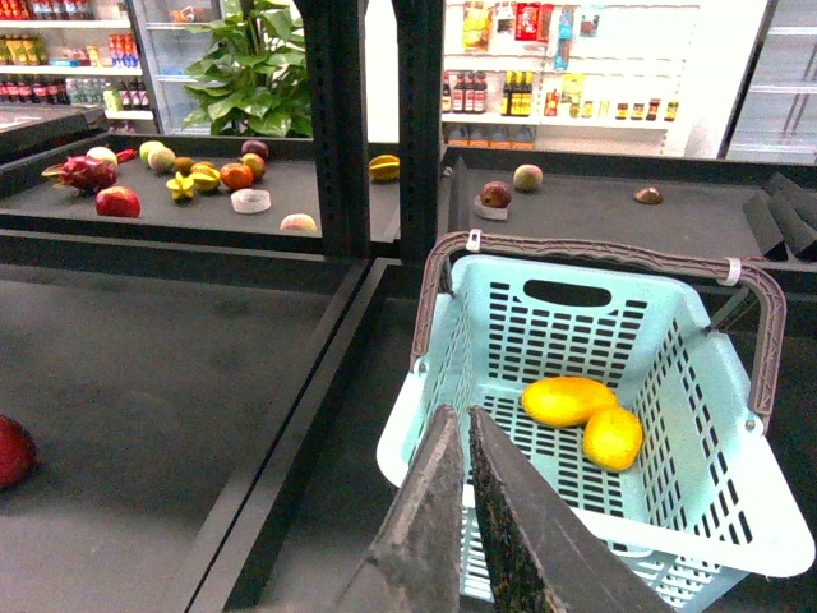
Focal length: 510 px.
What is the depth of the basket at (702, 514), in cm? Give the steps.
Real size ~ 29.1 cm
Edge pixels: (400, 394), (768, 443)
Size in the image = sqrt((768 - 400)**2 + (443 - 394)**2) = 371 px
Depth = focal length * real size / size in the image = 510 * 29.1 / 371 = 40.0 cm
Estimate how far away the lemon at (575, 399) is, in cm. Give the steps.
Real size ~ 11.5 cm
Edge pixels: (523, 406), (614, 395)
Size in the image = sqrt((614 - 523)**2 + (406 - 395)**2) = 92 px
Depth = focal length * real size / size in the image = 510 * 11.5 / 92 = 63.8 cm
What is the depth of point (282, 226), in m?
1.12
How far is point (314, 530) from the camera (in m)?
0.53
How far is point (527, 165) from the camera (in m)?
1.47
